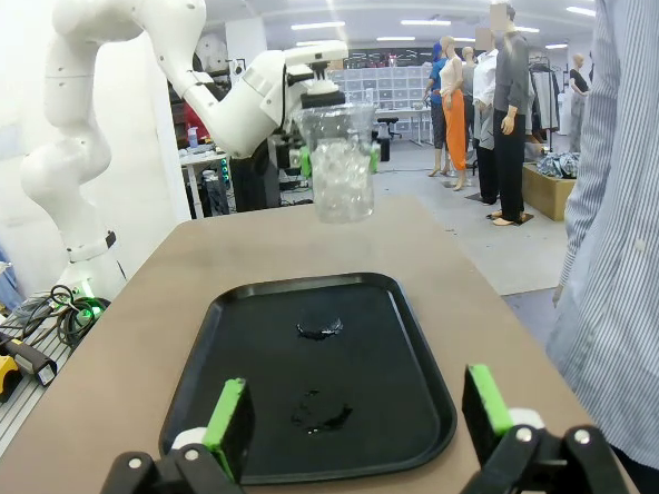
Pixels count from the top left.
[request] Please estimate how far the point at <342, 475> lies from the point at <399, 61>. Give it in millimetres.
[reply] 6088 millimetres
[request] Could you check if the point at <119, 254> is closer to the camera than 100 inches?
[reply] yes
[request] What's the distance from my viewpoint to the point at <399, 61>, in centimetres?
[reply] 552.1 centimetres
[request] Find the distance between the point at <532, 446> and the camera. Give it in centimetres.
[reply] 8.4 centimetres
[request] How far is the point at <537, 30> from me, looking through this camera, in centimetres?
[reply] 534.5 centimetres
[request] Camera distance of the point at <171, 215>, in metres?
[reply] 1.950 metres
